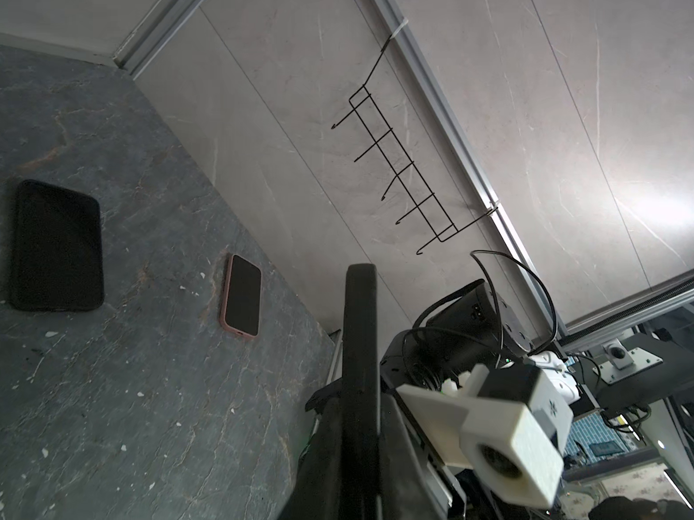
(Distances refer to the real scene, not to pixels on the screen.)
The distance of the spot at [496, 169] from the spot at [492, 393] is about 0.575 m.
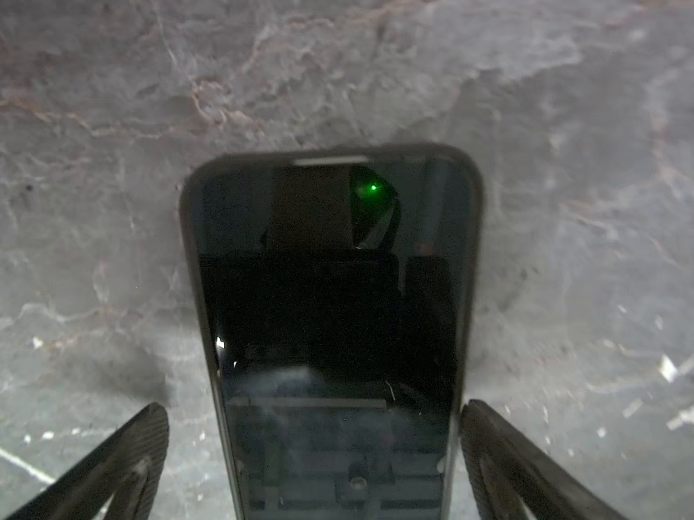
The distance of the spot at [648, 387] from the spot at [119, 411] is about 0.182 m.
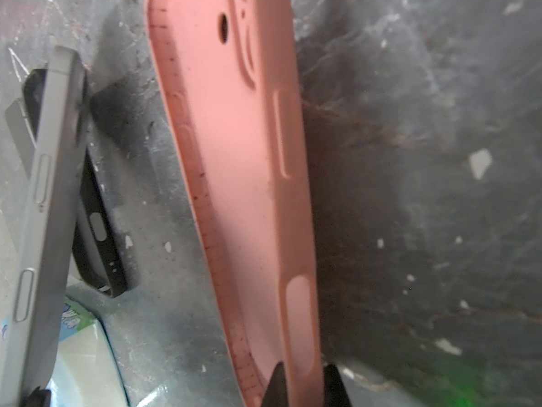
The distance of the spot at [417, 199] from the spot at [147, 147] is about 0.134 m.
